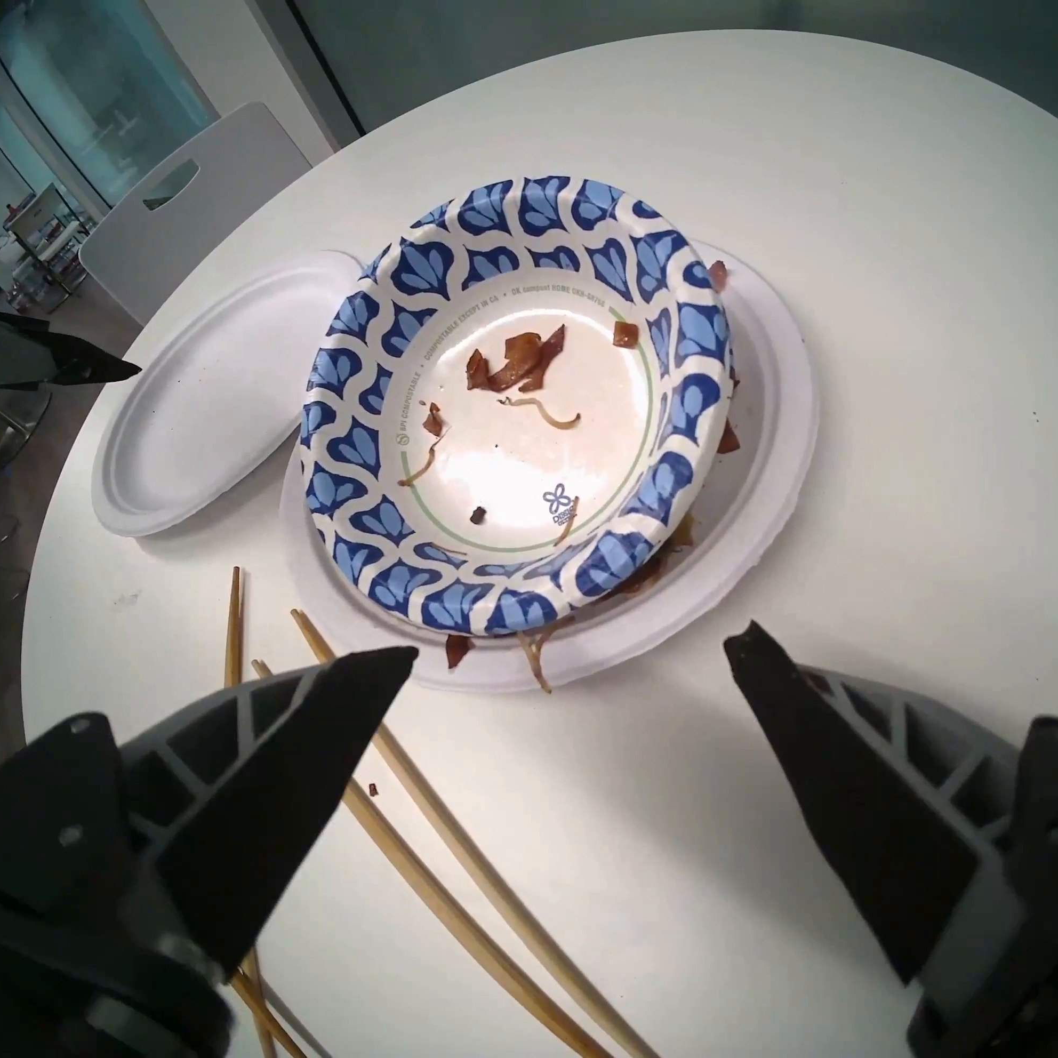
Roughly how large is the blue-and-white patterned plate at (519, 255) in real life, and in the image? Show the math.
True size ~ 17.4 cm
Edges: (404, 619), (626, 193)
Size in the image = sqrt((626 - 404)**2 + (619 - 193)**2) = 480 px
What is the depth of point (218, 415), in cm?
34.7
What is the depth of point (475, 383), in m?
0.237
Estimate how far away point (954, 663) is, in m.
0.157
